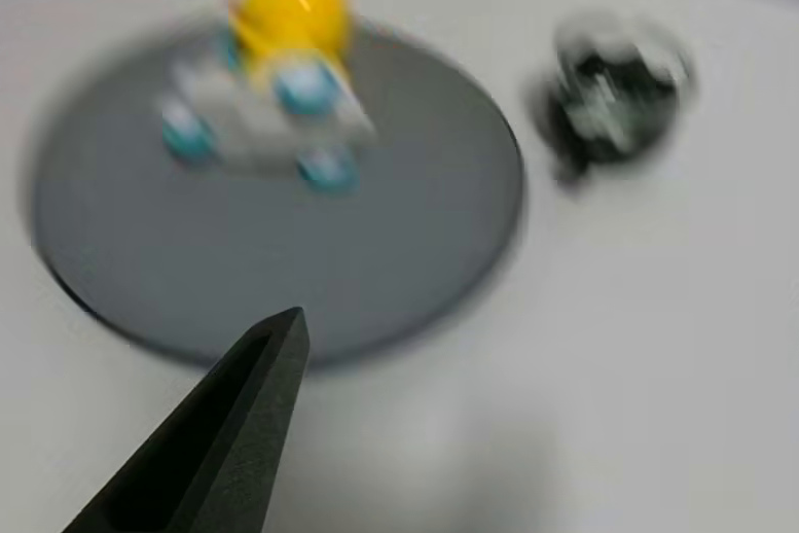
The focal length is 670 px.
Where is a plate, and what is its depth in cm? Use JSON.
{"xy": [245, 250], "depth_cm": 29.4}
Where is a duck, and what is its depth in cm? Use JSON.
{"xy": [296, 20], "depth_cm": 32.7}
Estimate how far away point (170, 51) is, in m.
0.342
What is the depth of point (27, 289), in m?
0.273
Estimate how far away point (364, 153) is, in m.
0.335
